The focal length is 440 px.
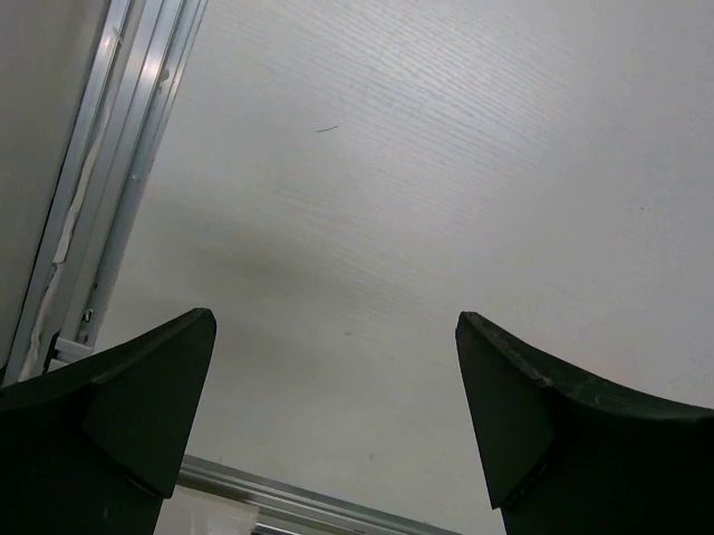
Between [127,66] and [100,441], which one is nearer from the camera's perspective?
[100,441]

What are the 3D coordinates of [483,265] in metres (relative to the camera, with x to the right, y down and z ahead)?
(0.091, -0.004, 0.296)

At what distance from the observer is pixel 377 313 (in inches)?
11.84

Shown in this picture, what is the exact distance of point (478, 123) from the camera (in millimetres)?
268

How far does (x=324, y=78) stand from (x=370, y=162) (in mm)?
55

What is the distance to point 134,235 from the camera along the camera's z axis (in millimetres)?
274

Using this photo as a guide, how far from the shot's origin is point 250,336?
29.8 cm

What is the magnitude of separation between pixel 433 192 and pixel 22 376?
306 mm

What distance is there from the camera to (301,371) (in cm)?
30.9

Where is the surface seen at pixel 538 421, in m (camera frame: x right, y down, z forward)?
(0.036, 0.029, 0.083)

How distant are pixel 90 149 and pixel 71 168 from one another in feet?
0.056

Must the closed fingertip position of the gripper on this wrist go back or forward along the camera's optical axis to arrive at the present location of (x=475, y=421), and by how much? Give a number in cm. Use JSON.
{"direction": "back", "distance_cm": 2.1}

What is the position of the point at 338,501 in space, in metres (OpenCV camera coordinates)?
(-0.008, 0.183, 0.347)

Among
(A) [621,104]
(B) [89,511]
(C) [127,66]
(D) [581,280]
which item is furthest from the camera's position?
(D) [581,280]

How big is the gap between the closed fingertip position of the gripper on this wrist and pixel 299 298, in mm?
146

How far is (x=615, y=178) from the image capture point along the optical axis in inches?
11.24

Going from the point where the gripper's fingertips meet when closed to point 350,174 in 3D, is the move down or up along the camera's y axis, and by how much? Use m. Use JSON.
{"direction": "up", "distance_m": 0.077}

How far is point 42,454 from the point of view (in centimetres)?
7.1

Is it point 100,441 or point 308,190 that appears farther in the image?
point 308,190

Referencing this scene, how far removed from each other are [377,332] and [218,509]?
18.6 centimetres

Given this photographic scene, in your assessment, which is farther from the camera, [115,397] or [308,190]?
[308,190]

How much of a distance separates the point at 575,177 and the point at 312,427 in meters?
0.251

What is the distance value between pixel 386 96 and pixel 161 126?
0.441 ft

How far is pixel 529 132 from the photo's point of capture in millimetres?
272

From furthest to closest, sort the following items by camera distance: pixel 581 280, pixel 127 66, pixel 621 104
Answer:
pixel 581 280, pixel 621 104, pixel 127 66

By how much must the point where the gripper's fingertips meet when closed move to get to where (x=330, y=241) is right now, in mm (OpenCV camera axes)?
(-6, -36, 134)

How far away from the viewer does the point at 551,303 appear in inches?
12.16
